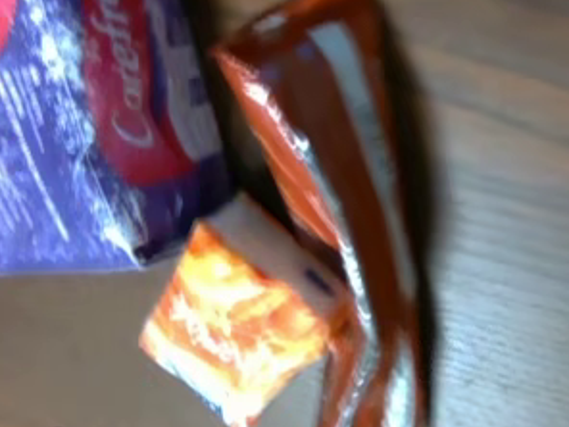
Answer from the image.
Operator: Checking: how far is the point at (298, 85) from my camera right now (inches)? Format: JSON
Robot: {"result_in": 6.5}
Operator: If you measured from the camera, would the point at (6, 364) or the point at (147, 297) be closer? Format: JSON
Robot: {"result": "point at (147, 297)"}
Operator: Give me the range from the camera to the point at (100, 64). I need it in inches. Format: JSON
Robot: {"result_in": 6.8}
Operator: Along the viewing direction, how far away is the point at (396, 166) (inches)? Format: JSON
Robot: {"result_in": 7.3}
